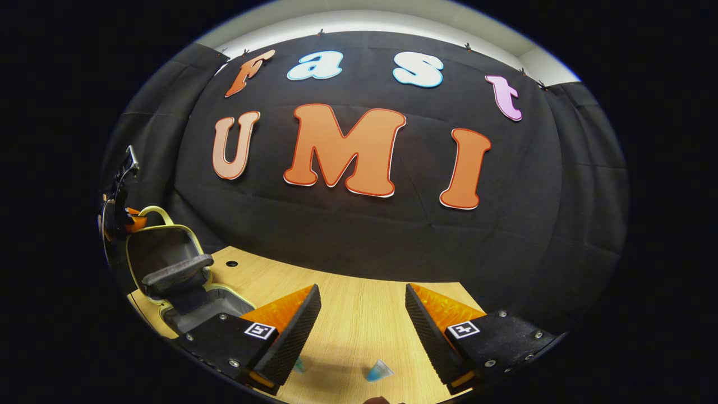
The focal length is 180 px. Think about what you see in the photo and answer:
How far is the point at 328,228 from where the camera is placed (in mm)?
576

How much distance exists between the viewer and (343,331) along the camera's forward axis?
0.36m

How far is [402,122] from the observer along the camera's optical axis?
0.47 metres

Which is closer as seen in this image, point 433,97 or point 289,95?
point 433,97

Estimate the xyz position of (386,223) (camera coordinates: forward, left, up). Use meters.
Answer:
(0.552, -0.078, -0.057)

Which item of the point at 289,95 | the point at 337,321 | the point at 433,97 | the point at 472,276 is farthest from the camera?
the point at 472,276

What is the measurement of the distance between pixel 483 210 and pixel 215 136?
1.10 metres

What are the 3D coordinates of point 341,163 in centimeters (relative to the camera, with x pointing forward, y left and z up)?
(50.9, 5.7, 14.4)

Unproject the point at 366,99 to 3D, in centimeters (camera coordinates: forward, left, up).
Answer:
(47.0, -1.8, 37.7)

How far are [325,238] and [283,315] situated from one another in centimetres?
50.7

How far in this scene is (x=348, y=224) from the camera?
565 mm

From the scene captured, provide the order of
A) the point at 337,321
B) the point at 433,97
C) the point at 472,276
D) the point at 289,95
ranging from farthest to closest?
the point at 472,276 → the point at 289,95 → the point at 433,97 → the point at 337,321

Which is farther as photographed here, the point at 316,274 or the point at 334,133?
the point at 316,274

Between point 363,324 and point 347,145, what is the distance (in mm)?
578

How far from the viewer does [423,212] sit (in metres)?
0.53

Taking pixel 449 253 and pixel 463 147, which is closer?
pixel 463 147

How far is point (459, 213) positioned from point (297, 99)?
69.4 cm

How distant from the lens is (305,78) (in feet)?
1.56

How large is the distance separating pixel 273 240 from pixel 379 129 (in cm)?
56.9

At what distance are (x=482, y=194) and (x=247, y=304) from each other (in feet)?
2.53

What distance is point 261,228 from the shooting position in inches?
23.62

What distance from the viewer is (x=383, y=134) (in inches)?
18.91

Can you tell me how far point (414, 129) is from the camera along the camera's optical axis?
1.551ft
